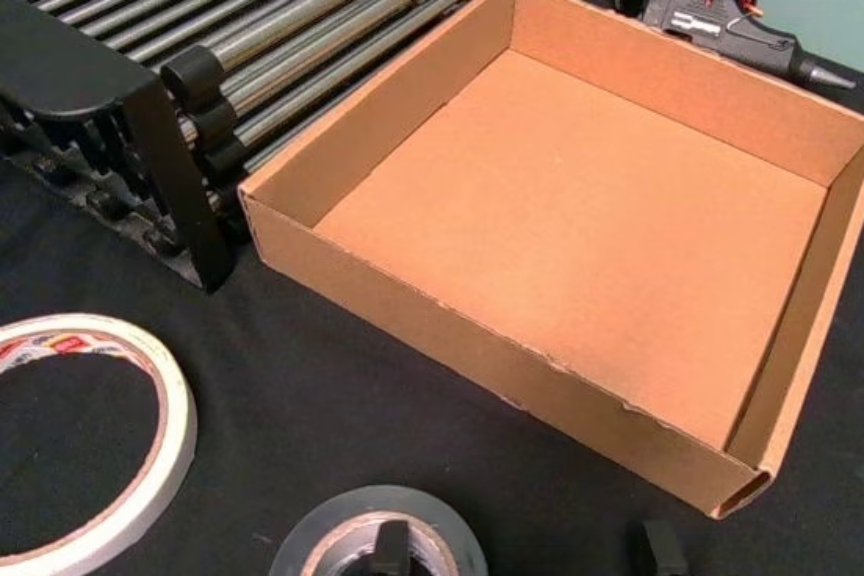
The brown box is roughly 201 mm across.
The brown box sits 275 mm from the camera.
Along the camera's viewing axis, the white tape seen at x=96, y=442 is 200 mm out.
